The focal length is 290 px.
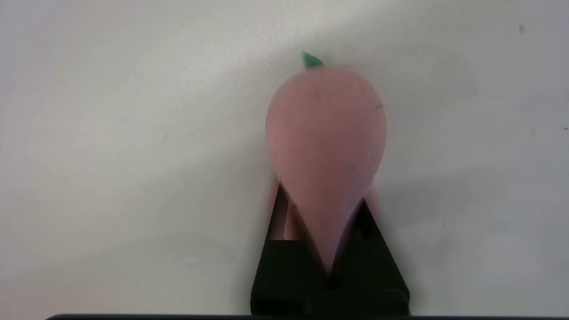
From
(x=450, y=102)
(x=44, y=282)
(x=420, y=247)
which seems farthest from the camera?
(x=44, y=282)

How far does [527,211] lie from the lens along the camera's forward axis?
0.143 metres

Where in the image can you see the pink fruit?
[326, 134]

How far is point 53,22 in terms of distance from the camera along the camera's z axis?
133 millimetres

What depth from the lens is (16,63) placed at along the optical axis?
139 mm

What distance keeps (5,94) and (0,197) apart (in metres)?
0.059

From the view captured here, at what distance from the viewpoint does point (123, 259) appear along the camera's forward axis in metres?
0.166

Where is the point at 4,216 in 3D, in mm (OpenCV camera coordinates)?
(-160, 31, 163)

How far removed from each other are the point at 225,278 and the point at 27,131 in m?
0.131

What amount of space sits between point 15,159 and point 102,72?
72mm

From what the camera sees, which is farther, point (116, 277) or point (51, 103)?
point (116, 277)

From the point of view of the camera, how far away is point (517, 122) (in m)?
0.132

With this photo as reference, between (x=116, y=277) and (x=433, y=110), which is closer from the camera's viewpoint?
(x=433, y=110)

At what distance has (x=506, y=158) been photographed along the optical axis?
0.137m

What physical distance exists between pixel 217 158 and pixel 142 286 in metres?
0.096

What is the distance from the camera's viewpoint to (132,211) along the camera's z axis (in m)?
0.156

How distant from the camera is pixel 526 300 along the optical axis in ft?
0.516

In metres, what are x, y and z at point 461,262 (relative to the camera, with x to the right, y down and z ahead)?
(0.095, 0.054, 0.153)
